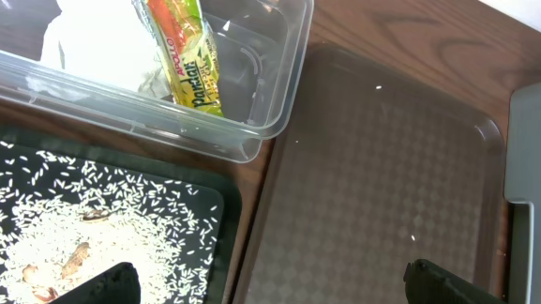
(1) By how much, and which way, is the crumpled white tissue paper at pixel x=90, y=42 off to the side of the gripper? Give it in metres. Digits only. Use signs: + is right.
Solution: -0.160
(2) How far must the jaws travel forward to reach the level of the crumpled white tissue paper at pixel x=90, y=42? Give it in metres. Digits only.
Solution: 0.219
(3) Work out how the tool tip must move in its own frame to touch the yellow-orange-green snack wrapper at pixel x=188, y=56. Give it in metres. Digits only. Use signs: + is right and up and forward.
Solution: (-0.073, 0.043, 0.219)
